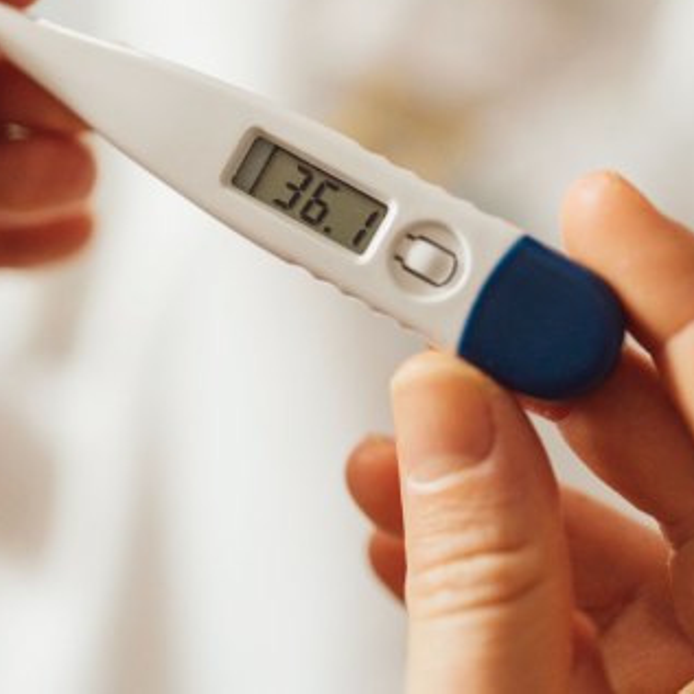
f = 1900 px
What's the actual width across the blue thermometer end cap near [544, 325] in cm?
1.9 centimeters
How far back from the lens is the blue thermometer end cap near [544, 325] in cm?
25.8 centimeters
